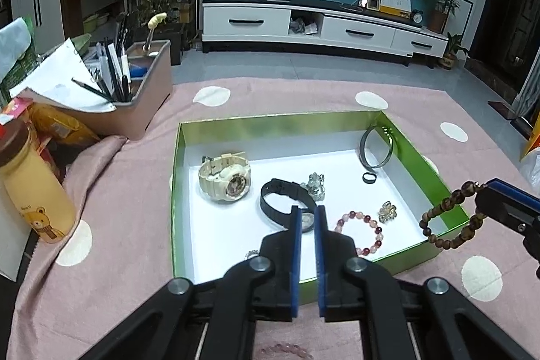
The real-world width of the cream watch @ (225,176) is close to 6.0 centimetres.
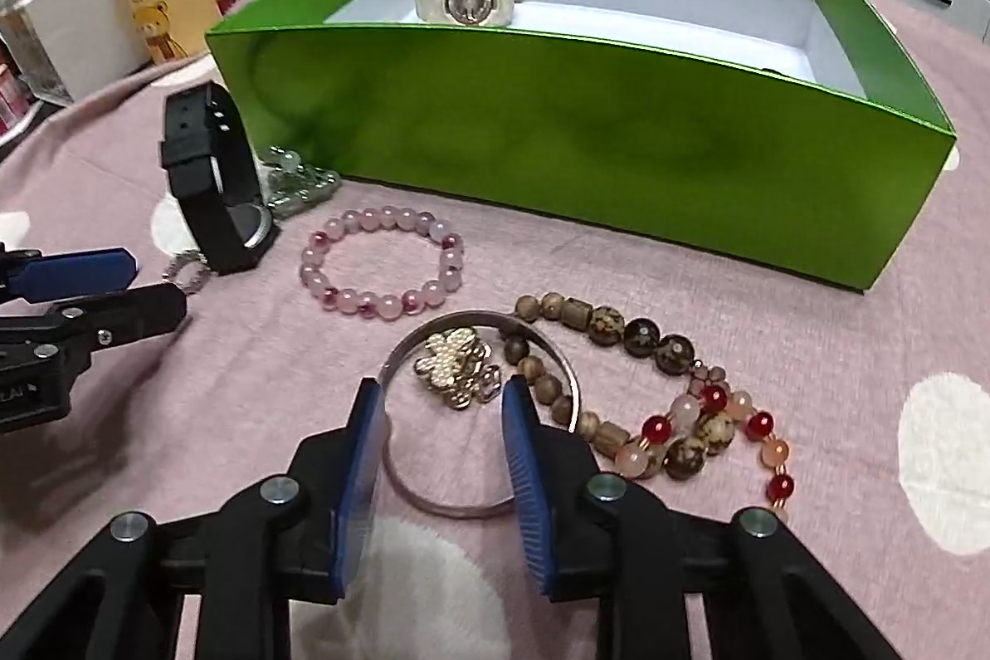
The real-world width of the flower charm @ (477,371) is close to 2.2 centimetres.
